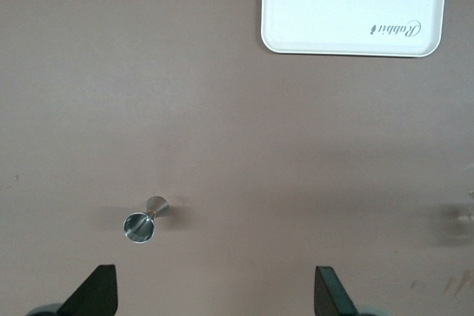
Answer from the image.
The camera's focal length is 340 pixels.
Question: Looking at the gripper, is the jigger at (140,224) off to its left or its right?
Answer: left

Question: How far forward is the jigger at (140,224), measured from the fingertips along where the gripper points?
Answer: 339 mm

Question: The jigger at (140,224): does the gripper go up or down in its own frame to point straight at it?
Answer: down

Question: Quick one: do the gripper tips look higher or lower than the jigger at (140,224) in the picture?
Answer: lower

